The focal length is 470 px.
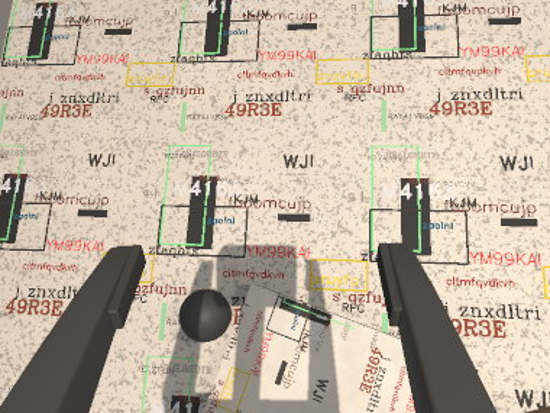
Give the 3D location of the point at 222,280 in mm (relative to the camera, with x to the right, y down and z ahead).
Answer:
(-46, 65, 418)

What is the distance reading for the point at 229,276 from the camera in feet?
1.370

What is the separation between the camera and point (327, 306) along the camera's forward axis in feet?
1.313

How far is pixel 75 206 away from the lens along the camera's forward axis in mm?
453

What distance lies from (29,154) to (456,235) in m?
0.414

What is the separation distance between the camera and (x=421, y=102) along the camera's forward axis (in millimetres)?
425

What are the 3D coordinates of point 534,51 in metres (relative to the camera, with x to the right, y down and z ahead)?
(0.240, -0.143, 0.419)

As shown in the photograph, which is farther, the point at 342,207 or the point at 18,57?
the point at 18,57

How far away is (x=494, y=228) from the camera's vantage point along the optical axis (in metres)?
0.393

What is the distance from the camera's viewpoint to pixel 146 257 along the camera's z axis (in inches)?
17.01

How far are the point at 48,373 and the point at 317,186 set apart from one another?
1.126 ft

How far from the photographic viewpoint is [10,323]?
17.24 inches

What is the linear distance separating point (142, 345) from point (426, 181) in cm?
28.8

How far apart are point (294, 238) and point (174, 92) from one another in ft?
0.623

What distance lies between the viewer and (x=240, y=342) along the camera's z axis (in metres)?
0.377

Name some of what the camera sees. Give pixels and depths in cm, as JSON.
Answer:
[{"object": "ball", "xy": [204, 315], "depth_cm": 37.1}, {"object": "book", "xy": [310, 391], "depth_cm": 36.2}]
